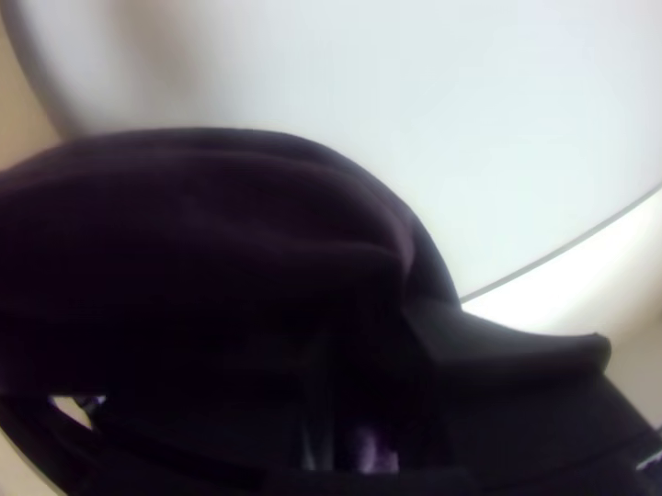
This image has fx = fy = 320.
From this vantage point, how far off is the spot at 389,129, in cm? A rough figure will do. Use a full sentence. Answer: From where the picture was taken, the spot at 389,129 is about 40 centimeters away.
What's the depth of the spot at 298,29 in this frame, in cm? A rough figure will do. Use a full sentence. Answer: Looking through the camera, the spot at 298,29 is about 32 centimeters away.
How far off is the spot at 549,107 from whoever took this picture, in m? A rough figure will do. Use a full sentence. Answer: In camera coordinates, the spot at 549,107 has a depth of 0.36 meters.
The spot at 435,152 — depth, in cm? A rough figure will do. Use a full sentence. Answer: The spot at 435,152 has a depth from the camera of 42 centimeters.
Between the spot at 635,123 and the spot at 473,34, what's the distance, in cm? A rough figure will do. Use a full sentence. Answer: The real-world distance between the spot at 635,123 and the spot at 473,34 is approximately 41 centimeters.
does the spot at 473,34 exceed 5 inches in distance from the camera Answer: Yes.
